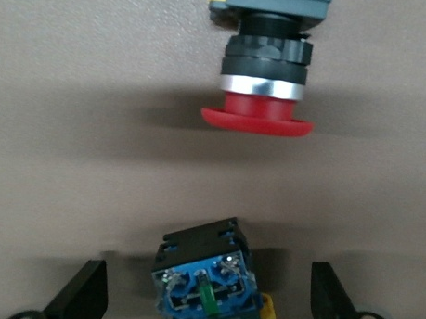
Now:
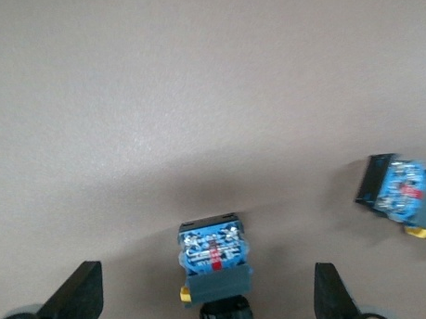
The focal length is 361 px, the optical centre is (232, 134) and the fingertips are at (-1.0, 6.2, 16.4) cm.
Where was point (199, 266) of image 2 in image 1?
out of view
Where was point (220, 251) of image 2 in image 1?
out of view
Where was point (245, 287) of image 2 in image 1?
[321, 2]
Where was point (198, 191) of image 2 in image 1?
out of view
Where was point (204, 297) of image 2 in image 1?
out of view
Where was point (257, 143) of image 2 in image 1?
out of view
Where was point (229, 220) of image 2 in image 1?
out of view
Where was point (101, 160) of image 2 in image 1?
out of view
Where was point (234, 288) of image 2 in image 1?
out of view
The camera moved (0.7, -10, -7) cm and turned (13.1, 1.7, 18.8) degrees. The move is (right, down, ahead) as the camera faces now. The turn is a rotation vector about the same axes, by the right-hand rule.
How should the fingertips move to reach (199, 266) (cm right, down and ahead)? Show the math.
Same point in image 1: out of view, so can't triangulate
Depth by eye ≈ 18.8 cm
Right of the camera = (x - centre x) * depth / focal length = (199 - 232) * 18.8 / 361 = -1.7 cm
Down from the camera = (y - centre y) * depth / focal length = (266 - 134) * 18.8 / 361 = 6.9 cm
From the fingertips = (right, down, depth) - fingertips = (-1.7, 6.9, 18.8) - (-1.0, 6.2, 16.4) = (-0.7, 0.7, 2.4) cm
Would closing now pinch that exact spot? no
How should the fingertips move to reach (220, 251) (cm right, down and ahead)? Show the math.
Same point in image 1: out of view, so can't triangulate
Depth by eye ≈ 18.9 cm
Right of the camera = (x - centre x) * depth / focal length = (220 - 232) * 18.9 / 361 = -0.6 cm
Down from the camera = (y - centre y) * depth / focal length = (251 - 134) * 18.9 / 361 = 6.1 cm
From the fingertips = (right, down, depth) - fingertips = (-0.6, 6.1, 18.9) - (-1.0, 6.2, 16.4) = (0.4, -0.1, 2.5) cm
Would closing now pinch that exact spot? no
